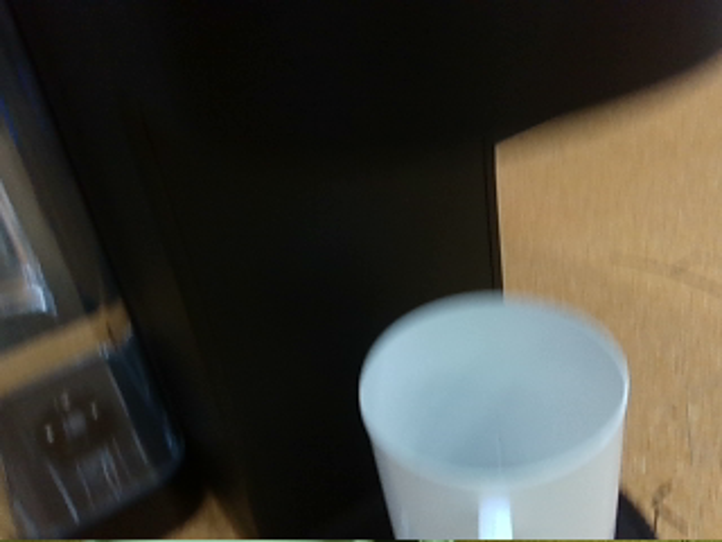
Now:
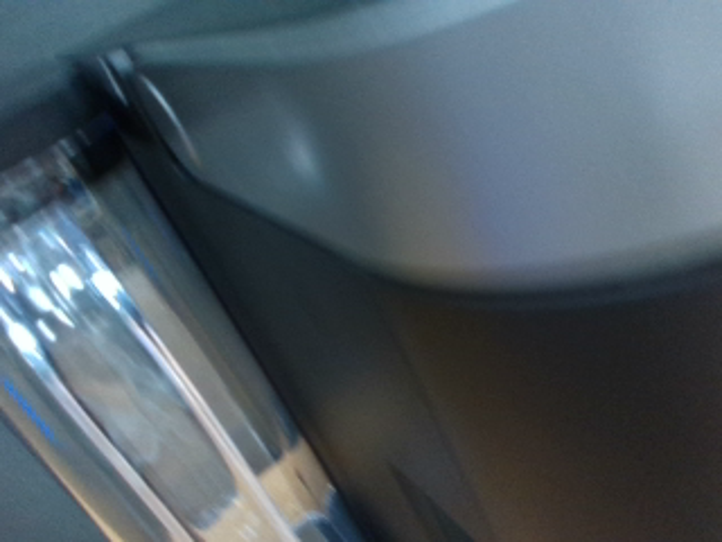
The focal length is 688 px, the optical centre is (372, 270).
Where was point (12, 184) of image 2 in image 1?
out of view
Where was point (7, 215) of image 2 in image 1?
out of view
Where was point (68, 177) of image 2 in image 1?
out of view
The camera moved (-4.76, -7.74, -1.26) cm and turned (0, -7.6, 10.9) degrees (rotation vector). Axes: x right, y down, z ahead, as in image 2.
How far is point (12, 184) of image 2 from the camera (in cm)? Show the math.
Match in image 1: out of view, so can't triangulate
Depth ≈ 18.4 cm
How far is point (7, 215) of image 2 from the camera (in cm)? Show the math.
Match in image 1: out of view, so can't triangulate
Depth ≈ 18.5 cm
